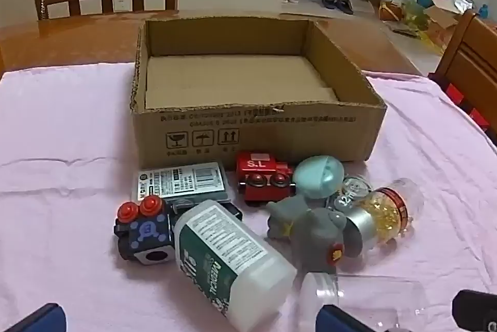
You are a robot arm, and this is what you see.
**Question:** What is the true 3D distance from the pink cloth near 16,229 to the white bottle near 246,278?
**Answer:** 22.0 centimeters.

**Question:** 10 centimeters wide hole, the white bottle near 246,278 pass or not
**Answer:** Yes.

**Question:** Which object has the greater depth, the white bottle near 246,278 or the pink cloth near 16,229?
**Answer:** The pink cloth.

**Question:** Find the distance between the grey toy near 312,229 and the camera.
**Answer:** 27.1 centimeters.

